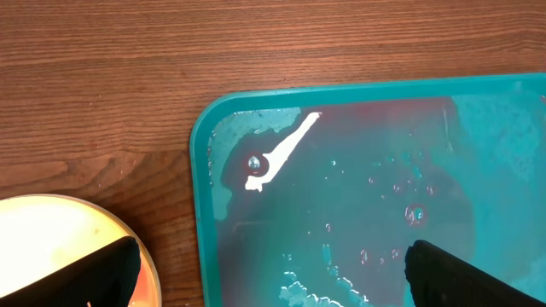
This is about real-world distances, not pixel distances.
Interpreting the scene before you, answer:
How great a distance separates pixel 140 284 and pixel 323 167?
0.19 meters

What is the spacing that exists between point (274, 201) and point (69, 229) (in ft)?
0.56

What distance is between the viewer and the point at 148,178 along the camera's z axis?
249 mm

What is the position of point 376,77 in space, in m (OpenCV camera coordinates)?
(0.105, -0.080, 0.284)

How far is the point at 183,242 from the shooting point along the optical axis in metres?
0.25

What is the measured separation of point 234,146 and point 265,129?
0.03 meters

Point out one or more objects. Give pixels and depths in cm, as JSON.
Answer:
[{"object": "plate", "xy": [51, 243], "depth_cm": 22.5}]

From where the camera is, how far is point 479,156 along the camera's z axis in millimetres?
294

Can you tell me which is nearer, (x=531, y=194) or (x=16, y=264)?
(x=16, y=264)

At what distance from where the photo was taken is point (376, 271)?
272mm

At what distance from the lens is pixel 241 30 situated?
10.51 inches

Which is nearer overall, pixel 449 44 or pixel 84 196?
pixel 84 196

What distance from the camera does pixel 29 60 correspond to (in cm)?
23.9

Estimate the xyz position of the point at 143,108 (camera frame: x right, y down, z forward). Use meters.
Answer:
(-0.119, -0.041, 0.251)

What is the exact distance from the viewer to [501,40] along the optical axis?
308 millimetres

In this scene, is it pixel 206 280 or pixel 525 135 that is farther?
pixel 525 135

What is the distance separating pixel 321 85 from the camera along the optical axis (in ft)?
0.90

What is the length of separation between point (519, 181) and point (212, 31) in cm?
36.1
